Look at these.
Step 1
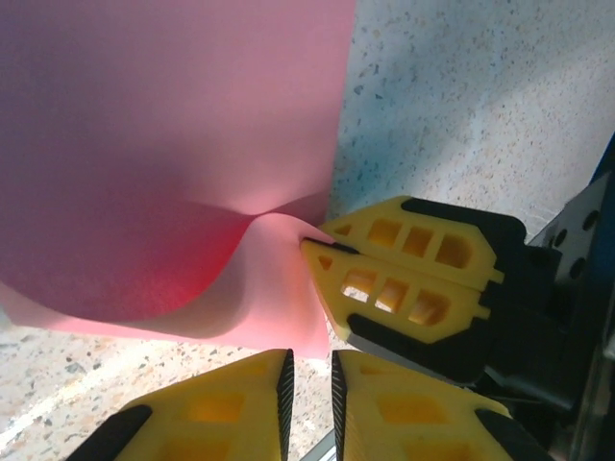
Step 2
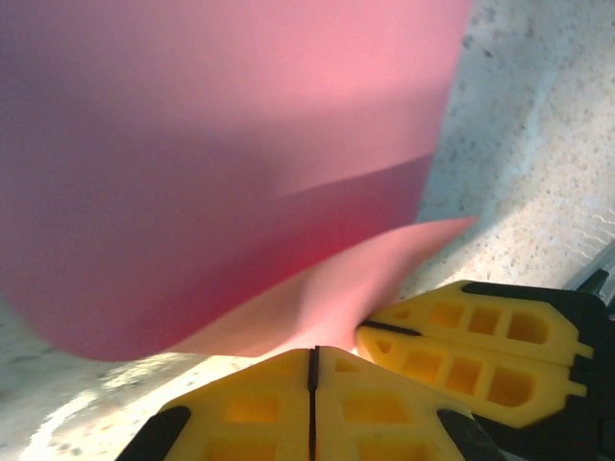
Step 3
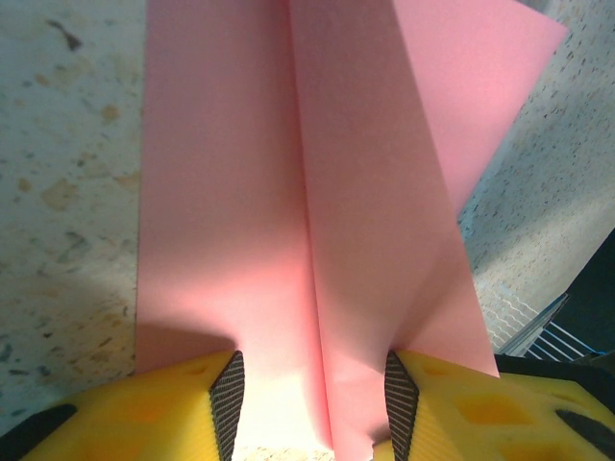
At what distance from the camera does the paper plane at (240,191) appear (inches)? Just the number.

2.6

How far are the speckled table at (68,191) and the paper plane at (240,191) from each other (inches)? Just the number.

1.0

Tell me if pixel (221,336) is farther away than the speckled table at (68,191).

Yes

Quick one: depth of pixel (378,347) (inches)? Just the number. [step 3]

4.0

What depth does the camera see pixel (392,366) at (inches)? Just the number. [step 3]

3.3

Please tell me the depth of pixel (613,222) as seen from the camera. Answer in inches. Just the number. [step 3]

17.9

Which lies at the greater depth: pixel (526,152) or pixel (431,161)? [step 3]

pixel (526,152)

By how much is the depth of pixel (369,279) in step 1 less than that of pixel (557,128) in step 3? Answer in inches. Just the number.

1.0

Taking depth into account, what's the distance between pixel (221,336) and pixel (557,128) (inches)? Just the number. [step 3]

6.0

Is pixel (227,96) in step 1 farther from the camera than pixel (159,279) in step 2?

Yes

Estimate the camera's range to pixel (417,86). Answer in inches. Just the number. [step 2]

3.7

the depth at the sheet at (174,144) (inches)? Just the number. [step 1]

3.6

